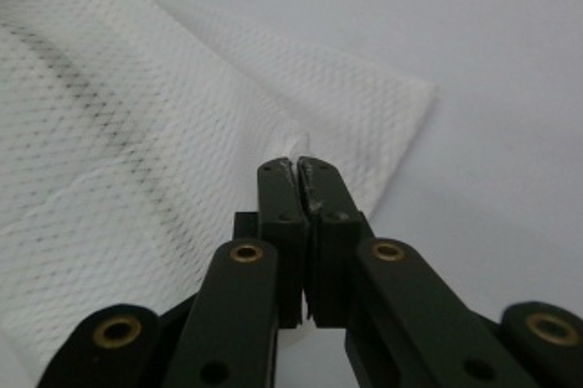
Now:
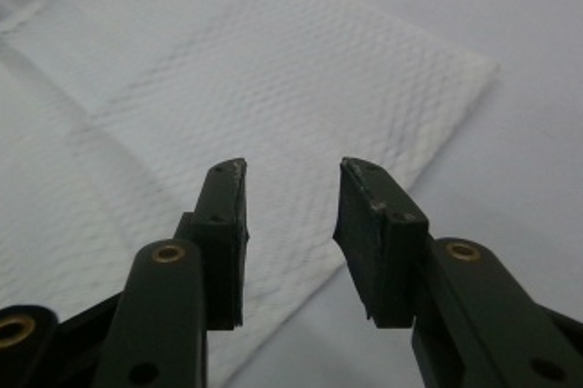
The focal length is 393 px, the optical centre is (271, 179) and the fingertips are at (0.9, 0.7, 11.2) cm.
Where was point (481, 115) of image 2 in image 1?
[429, 129]
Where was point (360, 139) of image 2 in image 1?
[334, 161]
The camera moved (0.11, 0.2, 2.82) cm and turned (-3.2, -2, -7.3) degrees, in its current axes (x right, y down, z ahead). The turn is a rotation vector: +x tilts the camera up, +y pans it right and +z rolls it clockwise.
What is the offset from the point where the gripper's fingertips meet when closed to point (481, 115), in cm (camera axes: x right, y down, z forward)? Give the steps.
In image 1: (429, 129)
Lens distortion: small
Without the rotation = (429, 129) rotated by (3.2, 2, 7.3) degrees = (453, 128)
Parallax in x = 453 − 481 = -28 px
Pixels from centre = 453 − 271 = 182 px
Depth = (focal length × move right − pixels from centre × move ahead) / parallax = (393 × 0.11 − 182 × 2.82) / (-28) = (43.23 − 513.24) / (-28) = -470.01 / (-28) = 16.8 cm
Right of the camera = (x − centre x) × depth / focal length = (481 − 271) × 16.8 / 393 = 9.0 cm
Down from the camera = (y − centre y) × depth / focal length = (115 − 179) × 16.8 / 393 = -2.7 cm
Offset = (right, down, depth) − fingertips = (9.0, -2.7, 16.8) − (0.9, 0.7, 11.2) = (8.1, -3.4, 5.6) cm
Would the fingertips close on that exact spot? no
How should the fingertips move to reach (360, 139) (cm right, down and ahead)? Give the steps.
In image 1: (334, 161)
Lens distortion: small
Without the rotation = (334, 161) rotated by (3.2, 2, 7.3) degrees = (352, 148)
Parallax in y = 148 − 139 = 9 px, too small to triangulate
Estimated depth ≈ 17.5 cm
Right of the camera = (x − centre x) × depth / focal length = (360 − 271) × 17.5 / 393 = 4.0 cm
Down from the camera = (y − centre y) × depth / focal length = (139 − 179) × 17.5 / 393 = -1.8 cm
Offset = (right, down, depth) − fingertips = (4.0, -1.8, 17.5) − (0.9, 0.7, 11.2) = (3.1, -2.5, 6.3) cm
Would the fingertips close on that exact spot? no
